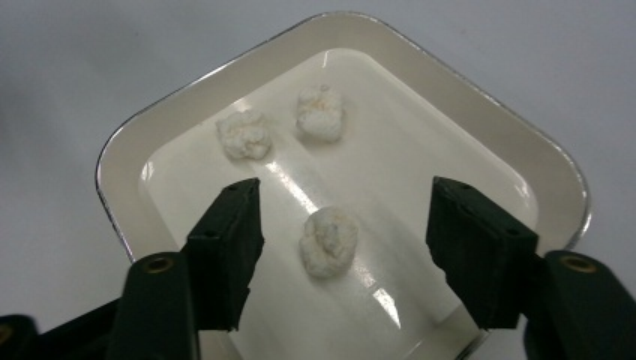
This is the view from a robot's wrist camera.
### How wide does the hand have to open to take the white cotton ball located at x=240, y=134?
I'd estimate 0.8 in.

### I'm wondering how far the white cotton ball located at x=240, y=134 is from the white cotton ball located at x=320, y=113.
approx 1.4 in

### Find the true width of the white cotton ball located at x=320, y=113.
I'd say 0.8 in.

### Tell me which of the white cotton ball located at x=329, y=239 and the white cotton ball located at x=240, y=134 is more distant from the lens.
Looks like the white cotton ball located at x=240, y=134.

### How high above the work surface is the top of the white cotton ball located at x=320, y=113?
It reaches 0.7 in.

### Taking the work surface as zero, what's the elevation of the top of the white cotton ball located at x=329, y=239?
It reaches 0.7 in.

